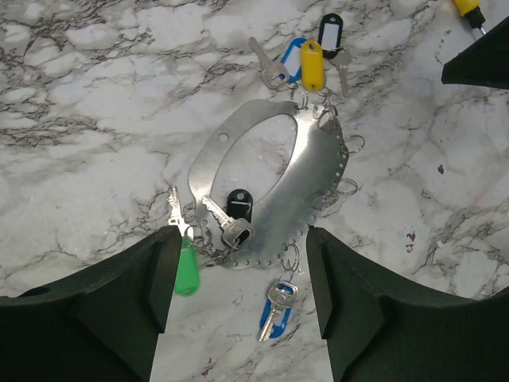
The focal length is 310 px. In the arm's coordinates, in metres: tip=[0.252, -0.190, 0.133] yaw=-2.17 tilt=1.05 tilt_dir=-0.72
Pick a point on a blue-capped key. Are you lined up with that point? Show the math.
Blue-capped key: pixel (281, 294)
Spot straight below the gripper: (219, 239)
Offset right in the picture: about 0.055 m
Offset up in the picture: about -0.046 m
Picture right, in the arm's axes = (cos(yaw), sin(yaw)) = (cos(-2.17), sin(-2.17)) = (-0.564, -0.826)
Picture up, in the arm's axes = (-sin(yaw), cos(yaw)) = (0.826, -0.564)
Move = offset right * picture right + offset up * picture up = 0.055 * (-0.564, -0.826) + (-0.046) * (0.826, -0.564) = (-0.069, -0.019) m
Target = tip + move = (0.252, -0.190) + (-0.069, -0.019) = (0.183, -0.209) m
Distance to move = sqrt((-0.069)^2 + (-0.019)^2) = 0.072 m
Lined up (within 0.02 m)? 0.072 >= 0.02, so no
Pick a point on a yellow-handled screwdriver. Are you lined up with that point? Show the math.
Yellow-handled screwdriver: pixel (478, 17)
Spot straight below the gripper: (219, 239)
Offset right in the picture: about 0.272 m
Offset up in the picture: about 0.239 m
Picture right, in the arm's axes = (cos(yaw), sin(yaw)) = (cos(-2.17), sin(-2.17)) = (-0.564, -0.826)
Picture up, in the arm's axes = (-sin(yaw), cos(yaw)) = (0.826, -0.564)
Move = offset right * picture right + offset up * picture up = 0.272 * (-0.564, -0.826) + 0.239 * (0.826, -0.564) = (0.044, -0.359) m
Target = tip + move = (0.252, -0.190) + (0.044, -0.359) = (0.296, -0.549) m
Distance to move = sqrt(0.044^2 + (-0.359)^2) = 0.362 m
Lined up (within 0.02 m)? 0.362 >= 0.02, so no
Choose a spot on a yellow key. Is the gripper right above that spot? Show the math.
Yellow key: pixel (313, 77)
Spot straight below the gripper: (219, 239)
Offset right in the picture: about 0.083 m
Offset up in the picture: about 0.151 m
Picture right, in the arm's axes = (cos(yaw), sin(yaw)) = (cos(-2.17), sin(-2.17)) = (-0.564, -0.826)
Picture up, in the arm's axes = (-sin(yaw), cos(yaw)) = (0.826, -0.564)
Move = offset right * picture right + offset up * picture up = 0.083 * (-0.564, -0.826) + 0.151 * (0.826, -0.564) = (0.078, -0.154) m
Target = tip + move = (0.252, -0.190) + (0.078, -0.154) = (0.330, -0.344) m
Distance to move = sqrt(0.078^2 + (-0.154)^2) = 0.173 m
Lined up (within 0.02 m)? 0.173 >= 0.02, so no
